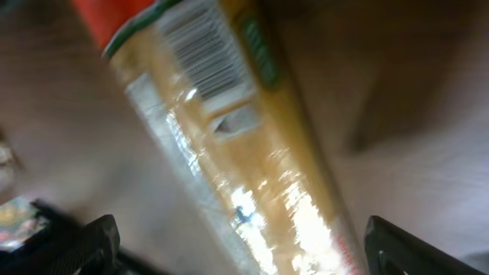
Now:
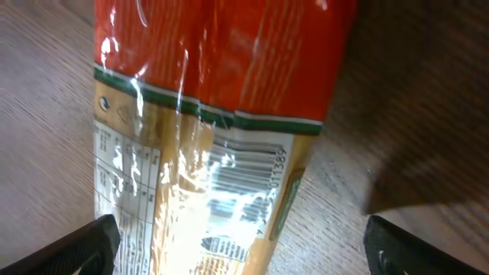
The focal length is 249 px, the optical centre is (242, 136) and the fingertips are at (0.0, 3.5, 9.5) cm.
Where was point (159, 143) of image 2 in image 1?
[144, 68]
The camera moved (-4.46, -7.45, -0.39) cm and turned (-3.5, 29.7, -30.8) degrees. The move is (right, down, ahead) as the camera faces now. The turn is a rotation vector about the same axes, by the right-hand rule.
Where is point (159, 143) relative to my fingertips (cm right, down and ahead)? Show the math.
Match in image 1: (144, 68)
Lens distortion: small
Corrected for the turn = (144, 68) rotated by (3.5, -29.7, 30.8) degrees = (26, -81)
Shift in y = -81 - 143 = -224 px
Pixels from centre = -81 - 136 = -217 px
Depth = (focal length * move down - pixels from centre * move ahead) / shift = (249 * (-7.45) - (-217) * (-0.39)) / (-224) = (-1855.05 - 84.63) / (-224) = -1939.68 / (-224) = 8.7 cm
Right of the camera = (x - centre x) * depth / focal length = (159 - 242) * 8.7 / 249 = -2.9 cm
Down from the camera = (y - centre y) * depth / focal length = (143 - 136) * 8.7 / 249 = 0.2 cm
Offset = (right, down, depth) - fingertips = (-2.9, 0.2, 8.7) - (0.0, 3.5, 9.5) = (-2.9, -3.3, -0.8) cm
Between the fingers? no
